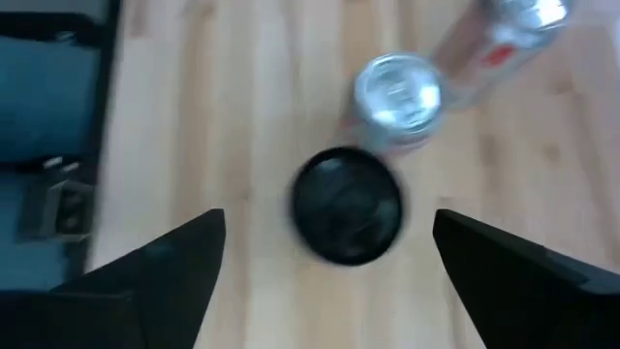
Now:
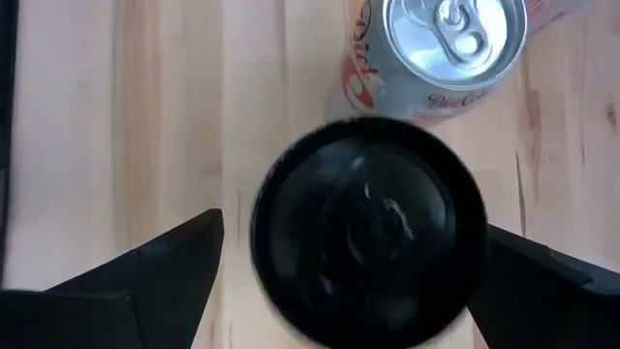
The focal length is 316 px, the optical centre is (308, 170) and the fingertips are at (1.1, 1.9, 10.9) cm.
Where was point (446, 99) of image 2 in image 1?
[399, 139]
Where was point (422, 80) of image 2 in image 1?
[383, 128]
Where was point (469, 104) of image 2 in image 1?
[415, 142]
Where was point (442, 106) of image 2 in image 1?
[398, 143]
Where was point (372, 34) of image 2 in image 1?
[353, 100]
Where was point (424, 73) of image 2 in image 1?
[384, 124]
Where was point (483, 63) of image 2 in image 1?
[419, 119]
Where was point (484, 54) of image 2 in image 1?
[419, 115]
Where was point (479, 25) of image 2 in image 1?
[415, 98]
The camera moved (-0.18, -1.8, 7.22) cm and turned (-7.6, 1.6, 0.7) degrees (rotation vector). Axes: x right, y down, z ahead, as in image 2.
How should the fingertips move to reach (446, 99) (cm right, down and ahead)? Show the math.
In image 1: (399, 139)
Lens distortion: small
Without the rotation = (399, 139) rotated by (7.6, -1.6, -0.7) degrees = (391, 95)
Disparity in x = 391 - 446 = -55 px
Pixels from centre = 391 - 308 = 83 px
Depth = (focal length · move right - pixels from centre · move ahead) / disparity = (316 · (-0.18) - 83 · 7.22) / (-55) = (-56.88 - 599.26) / (-55) = -656.14 / (-55) = 11.9 cm
Right of the camera = (x - centre x) · depth / focal length = (446 - 308) · 11.9 / 316 = 5.2 cm
Down from the camera = (y - centre y) · depth / focal length = (99 - 170) · 11.9 / 316 = -2.7 cm
Offset = (right, down, depth) - fingertips = (5.2, -2.7, 11.9) - (1.1, 1.9, 10.9) = (4.1, -4.6, 1.0) cm
Between the fingers? no
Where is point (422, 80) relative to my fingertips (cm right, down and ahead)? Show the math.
In image 1: (383, 128)
Lens distortion: small
Without the rotation = (383, 128) rotated by (7.6, -1.6, -0.7) degrees = (375, 84)
Disparity in x = 375 - 422 = -47 px
Pixels from centre = 375 - 308 = 67 px
Depth = (focal length · move right - pixels from centre · move ahead) / disparity = (316 · (-0.18) - 67 · 7.22) / (-47) = (-56.88 - 483.74) / (-47) = -540.62 / (-47) = 11.5 cm
Right of the camera = (x - centre x) · depth / focal length = (422 - 308) · 11.5 / 316 = 4.1 cm
Down from the camera = (y - centre y) · depth / focal length = (80 - 170) · 11.5 / 316 = -3.3 cm
Offset = (right, down, depth) - fingertips = (4.1, -3.3, 11.5) - (1.1, 1.9, 10.9) = (3.0, -5.2, 0.6) cm
Between the fingers? no
